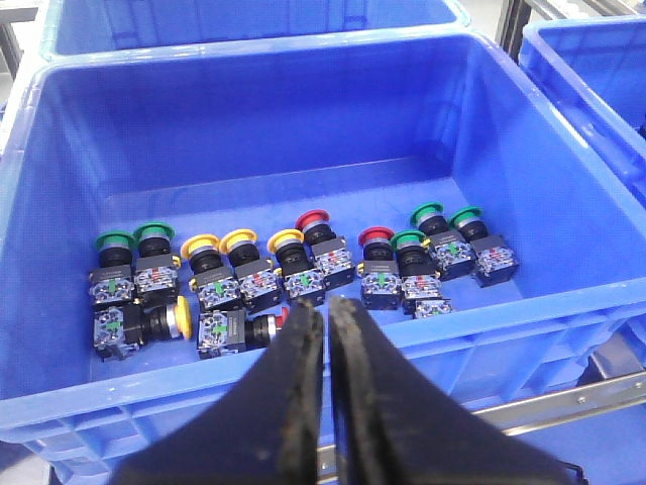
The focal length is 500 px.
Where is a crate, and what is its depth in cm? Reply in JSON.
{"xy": [79, 25], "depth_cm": 55.8}
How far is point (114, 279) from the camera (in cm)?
43.6
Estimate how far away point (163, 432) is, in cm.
29.5
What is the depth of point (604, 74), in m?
0.54
